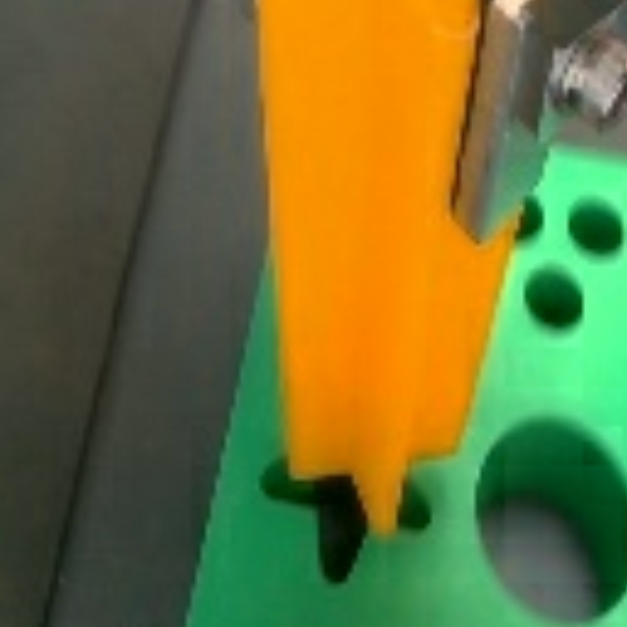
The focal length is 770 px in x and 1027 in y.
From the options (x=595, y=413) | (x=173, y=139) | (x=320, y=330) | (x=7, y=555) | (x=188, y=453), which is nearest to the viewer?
(x=320, y=330)

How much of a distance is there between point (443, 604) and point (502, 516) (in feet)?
0.21

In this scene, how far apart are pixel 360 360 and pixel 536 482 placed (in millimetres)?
125

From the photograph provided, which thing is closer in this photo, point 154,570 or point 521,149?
point 521,149

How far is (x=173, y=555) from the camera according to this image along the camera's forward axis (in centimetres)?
30.5

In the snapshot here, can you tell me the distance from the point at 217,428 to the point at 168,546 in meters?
0.04

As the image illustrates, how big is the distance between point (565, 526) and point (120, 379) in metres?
0.19

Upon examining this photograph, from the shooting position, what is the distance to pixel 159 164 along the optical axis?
384 millimetres

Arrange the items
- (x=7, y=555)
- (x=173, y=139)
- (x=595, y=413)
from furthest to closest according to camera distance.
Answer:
(x=173, y=139)
(x=7, y=555)
(x=595, y=413)

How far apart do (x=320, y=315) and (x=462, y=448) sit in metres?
0.10

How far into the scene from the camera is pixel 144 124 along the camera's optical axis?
1.237 feet

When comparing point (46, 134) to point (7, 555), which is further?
point (46, 134)

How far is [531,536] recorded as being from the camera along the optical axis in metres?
0.29

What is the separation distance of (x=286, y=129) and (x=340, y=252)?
32 mm

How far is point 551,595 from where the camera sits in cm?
28.5

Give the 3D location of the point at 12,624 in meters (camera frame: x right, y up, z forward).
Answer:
(-0.108, -0.083, 0.283)

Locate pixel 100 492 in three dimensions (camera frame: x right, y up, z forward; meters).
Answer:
(-0.086, -0.054, 0.317)

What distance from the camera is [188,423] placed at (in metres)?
0.33

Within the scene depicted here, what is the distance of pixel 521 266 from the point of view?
0.954ft

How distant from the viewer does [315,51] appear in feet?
0.45

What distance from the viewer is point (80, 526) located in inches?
12.26

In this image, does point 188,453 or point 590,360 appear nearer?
point 590,360

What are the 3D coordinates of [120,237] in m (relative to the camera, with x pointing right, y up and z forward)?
(-0.088, 0.026, 0.352)
